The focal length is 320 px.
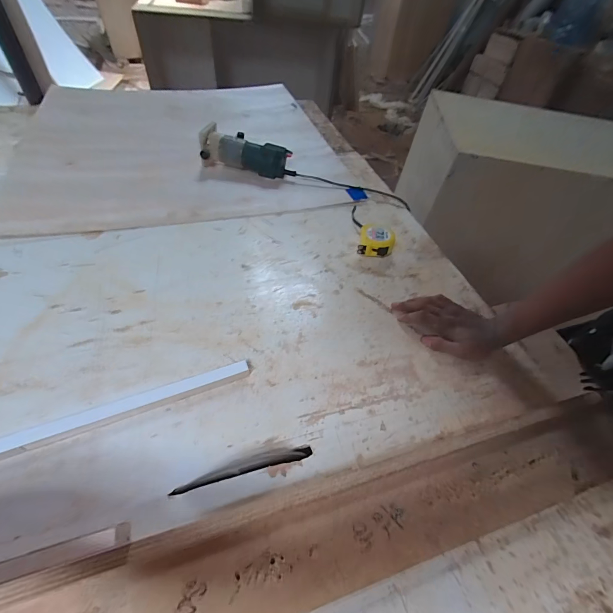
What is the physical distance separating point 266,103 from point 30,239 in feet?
3.227

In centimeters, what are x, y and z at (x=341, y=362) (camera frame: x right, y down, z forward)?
(5.5, 8.9, 51.8)

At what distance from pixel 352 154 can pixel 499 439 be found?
88.0cm

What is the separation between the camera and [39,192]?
71.6cm

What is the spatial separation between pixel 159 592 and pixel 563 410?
1.801 feet

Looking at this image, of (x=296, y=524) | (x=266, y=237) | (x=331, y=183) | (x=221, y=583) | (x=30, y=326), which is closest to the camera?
(x=221, y=583)

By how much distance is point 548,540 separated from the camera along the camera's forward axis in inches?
15.26

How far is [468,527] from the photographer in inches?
14.42

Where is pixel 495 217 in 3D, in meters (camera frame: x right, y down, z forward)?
(0.656, -0.309, 1.123)

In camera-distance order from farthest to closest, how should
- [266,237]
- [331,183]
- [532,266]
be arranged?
[532,266] > [331,183] > [266,237]

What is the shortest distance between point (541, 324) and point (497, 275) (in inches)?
33.31

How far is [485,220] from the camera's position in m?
1.138

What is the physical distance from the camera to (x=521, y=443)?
442mm

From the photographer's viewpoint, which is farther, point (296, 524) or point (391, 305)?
point (391, 305)

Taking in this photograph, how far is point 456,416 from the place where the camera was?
0.478m

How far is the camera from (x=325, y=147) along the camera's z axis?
102.7 centimetres

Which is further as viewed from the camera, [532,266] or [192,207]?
[532,266]

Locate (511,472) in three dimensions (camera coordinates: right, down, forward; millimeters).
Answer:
(263, 213, 417)

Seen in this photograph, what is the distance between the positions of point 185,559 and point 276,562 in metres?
0.091

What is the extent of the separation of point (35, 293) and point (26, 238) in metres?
0.163

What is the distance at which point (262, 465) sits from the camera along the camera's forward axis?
1.341 ft

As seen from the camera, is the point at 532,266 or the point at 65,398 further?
the point at 532,266

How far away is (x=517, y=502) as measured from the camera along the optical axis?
392 mm
